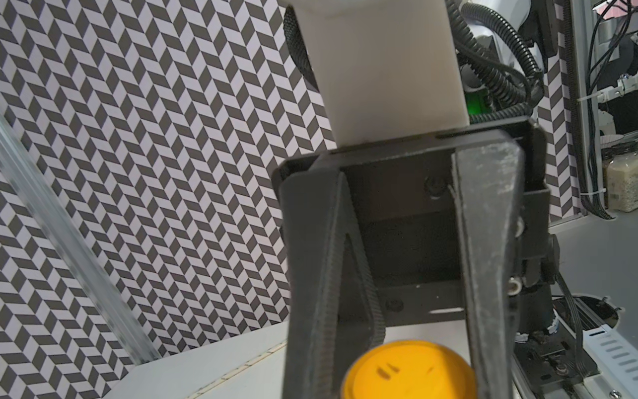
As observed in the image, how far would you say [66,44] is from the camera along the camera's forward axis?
697 millimetres

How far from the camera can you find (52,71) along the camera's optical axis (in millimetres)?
710

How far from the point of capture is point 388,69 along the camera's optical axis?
0.11 meters

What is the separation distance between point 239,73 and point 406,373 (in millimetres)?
655

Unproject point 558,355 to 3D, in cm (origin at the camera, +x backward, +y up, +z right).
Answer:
(-27.6, -14.5, 24.0)

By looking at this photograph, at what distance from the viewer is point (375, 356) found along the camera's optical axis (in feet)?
0.26

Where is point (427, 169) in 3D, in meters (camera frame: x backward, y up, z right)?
(-0.103, 0.009, 0.035)

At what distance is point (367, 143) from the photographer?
4.99 inches

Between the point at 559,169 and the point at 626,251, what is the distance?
0.19 metres

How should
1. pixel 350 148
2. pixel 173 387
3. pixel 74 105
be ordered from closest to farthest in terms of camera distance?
pixel 350 148
pixel 173 387
pixel 74 105

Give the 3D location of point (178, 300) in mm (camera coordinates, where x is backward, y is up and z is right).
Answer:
(-763, -207, -285)

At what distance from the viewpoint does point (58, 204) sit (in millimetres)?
749

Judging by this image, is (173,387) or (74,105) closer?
(173,387)

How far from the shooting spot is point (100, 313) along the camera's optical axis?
750mm

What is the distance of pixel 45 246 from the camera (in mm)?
730

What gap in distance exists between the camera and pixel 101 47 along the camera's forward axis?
691mm

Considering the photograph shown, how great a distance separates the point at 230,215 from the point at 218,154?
0.11 metres

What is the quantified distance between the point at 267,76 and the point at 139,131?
253mm

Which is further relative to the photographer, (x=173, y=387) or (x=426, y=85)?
(x=173, y=387)

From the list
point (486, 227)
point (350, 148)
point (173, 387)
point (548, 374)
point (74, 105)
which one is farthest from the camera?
point (74, 105)

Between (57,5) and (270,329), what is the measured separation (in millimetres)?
587

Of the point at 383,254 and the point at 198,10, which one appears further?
the point at 198,10

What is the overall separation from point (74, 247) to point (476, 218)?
0.83 metres
